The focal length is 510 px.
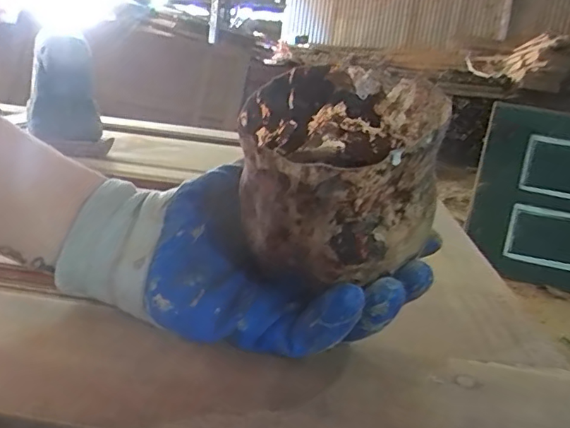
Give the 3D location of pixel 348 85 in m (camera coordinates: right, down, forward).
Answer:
(0.032, -0.065, 0.256)

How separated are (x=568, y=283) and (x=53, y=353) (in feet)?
8.671

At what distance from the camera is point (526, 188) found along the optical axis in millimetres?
2395

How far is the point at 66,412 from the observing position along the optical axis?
7.54 inches

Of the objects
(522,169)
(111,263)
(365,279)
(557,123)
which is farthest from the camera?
(522,169)

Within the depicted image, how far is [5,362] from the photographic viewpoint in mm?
217

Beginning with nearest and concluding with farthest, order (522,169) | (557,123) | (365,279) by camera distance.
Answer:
(365,279), (557,123), (522,169)

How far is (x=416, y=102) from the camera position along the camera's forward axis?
0.789 feet

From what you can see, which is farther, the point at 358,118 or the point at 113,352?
the point at 358,118

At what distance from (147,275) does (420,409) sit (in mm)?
140

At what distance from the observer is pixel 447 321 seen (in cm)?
30.4

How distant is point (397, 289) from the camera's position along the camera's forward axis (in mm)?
218

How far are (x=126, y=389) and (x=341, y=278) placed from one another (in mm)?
101

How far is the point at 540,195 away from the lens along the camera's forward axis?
2373 millimetres

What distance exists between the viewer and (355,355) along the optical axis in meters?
0.252

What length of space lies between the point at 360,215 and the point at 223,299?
0.273ft

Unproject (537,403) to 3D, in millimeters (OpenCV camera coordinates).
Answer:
(114, 86, 229)

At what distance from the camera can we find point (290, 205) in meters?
0.206

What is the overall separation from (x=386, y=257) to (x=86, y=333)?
15.1 cm

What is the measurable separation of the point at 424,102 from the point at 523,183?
93.65 inches

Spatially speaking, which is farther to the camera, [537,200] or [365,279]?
[537,200]

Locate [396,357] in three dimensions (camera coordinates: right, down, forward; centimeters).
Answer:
(5.6, 7.2, 25.3)

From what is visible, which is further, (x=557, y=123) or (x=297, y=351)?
(x=557, y=123)
